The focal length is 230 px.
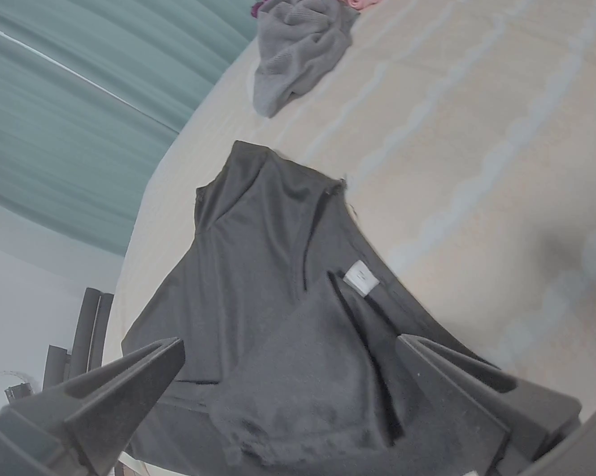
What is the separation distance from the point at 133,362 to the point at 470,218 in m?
0.174

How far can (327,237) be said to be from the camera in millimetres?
183

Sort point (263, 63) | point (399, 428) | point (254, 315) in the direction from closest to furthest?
point (399, 428), point (254, 315), point (263, 63)

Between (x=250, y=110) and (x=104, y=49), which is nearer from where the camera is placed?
(x=250, y=110)

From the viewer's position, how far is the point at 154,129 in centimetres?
139.2

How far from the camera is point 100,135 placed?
126.0 cm

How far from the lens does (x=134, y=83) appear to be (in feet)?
3.642

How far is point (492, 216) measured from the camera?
110 mm

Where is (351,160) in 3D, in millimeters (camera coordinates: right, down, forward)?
(48, -68, 197)

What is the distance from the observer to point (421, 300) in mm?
126

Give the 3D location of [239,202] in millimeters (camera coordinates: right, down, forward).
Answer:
(-78, -47, 301)

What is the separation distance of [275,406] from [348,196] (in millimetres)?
176

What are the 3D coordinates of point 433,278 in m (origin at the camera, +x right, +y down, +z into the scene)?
(0.079, 0.024, 0.125)

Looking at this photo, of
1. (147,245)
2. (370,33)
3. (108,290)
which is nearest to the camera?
(370,33)

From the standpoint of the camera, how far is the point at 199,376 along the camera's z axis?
233 mm

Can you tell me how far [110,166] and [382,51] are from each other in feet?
6.819

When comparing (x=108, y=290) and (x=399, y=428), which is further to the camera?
(x=108, y=290)

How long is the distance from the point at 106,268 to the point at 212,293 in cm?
264.8

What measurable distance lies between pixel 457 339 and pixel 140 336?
20.51 inches

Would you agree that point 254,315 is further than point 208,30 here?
No

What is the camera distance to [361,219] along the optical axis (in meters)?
0.173

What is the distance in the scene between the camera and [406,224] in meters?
0.147

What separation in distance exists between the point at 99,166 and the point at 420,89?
2171mm
